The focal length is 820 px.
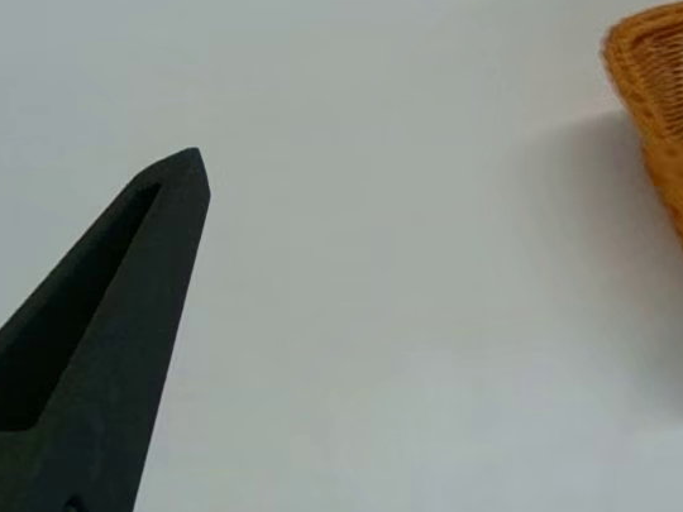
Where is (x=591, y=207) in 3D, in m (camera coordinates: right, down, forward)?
(0.156, -0.030, 0.492)

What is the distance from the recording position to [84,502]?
8.3 cm

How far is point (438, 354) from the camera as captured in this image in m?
0.459

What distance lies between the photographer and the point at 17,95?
582 mm

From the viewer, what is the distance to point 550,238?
0.486 meters

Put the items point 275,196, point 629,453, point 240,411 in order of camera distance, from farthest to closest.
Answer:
1. point 275,196
2. point 240,411
3. point 629,453

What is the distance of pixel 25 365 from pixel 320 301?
395mm

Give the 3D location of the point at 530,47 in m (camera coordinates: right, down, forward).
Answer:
(0.134, -0.148, 0.559)

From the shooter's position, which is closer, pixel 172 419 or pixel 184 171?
pixel 184 171

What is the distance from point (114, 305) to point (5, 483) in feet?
0.075

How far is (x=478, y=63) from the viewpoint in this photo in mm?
556

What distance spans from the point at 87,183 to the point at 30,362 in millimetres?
470

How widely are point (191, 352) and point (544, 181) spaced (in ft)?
0.770

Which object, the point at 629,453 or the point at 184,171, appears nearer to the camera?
the point at 184,171

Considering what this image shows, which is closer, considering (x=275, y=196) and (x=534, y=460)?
(x=534, y=460)

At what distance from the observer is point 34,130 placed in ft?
1.854

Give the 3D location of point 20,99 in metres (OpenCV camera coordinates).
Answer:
(-0.212, -0.107, 0.579)

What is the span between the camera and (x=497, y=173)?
51.2cm

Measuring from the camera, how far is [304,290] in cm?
48.7

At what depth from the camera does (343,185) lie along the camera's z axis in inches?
20.44

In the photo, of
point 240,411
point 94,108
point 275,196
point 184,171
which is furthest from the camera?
point 94,108

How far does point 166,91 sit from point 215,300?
165 mm
